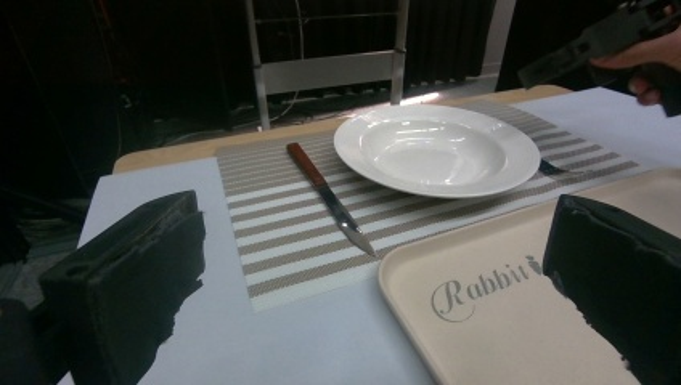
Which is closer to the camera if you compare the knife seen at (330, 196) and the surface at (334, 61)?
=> knife seen at (330, 196)
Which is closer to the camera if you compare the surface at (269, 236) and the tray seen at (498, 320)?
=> tray seen at (498, 320)
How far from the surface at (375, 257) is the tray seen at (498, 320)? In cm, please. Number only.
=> 9.9
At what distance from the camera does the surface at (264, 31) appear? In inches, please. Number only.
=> 73.7
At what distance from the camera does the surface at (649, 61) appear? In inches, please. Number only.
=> 12.4
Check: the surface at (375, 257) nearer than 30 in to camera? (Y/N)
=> Y.
